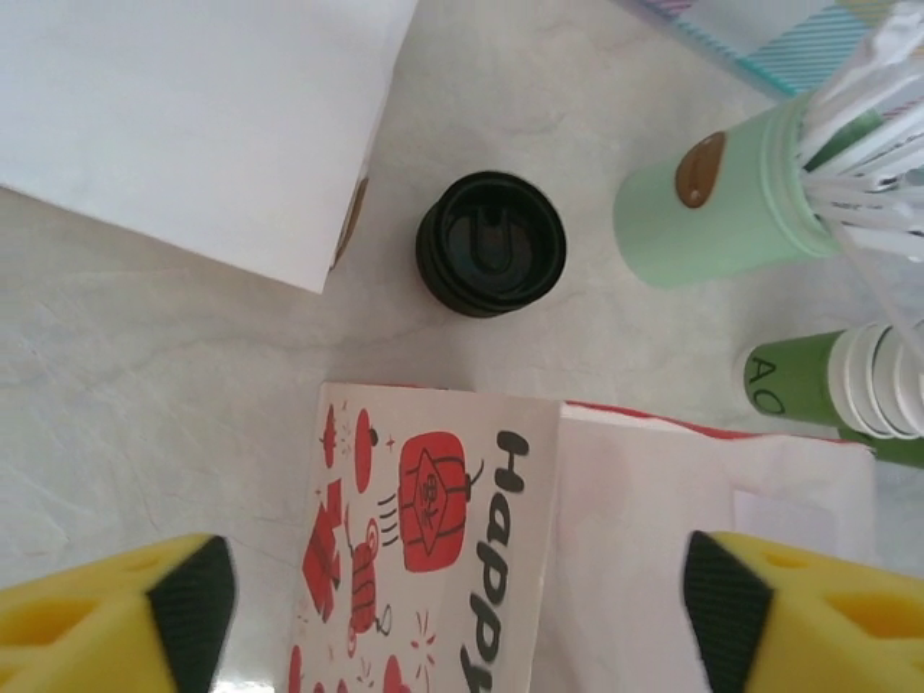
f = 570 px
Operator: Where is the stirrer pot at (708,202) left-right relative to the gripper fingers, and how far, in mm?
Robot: right 171
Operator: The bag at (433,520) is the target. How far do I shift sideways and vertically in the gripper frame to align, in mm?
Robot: left 7 / down 52
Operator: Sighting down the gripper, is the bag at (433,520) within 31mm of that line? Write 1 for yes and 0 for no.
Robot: 0
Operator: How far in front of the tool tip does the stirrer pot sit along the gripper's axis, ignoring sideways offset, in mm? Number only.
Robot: 316
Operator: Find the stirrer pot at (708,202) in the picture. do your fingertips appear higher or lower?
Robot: lower
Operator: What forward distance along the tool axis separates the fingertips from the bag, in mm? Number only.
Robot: 66
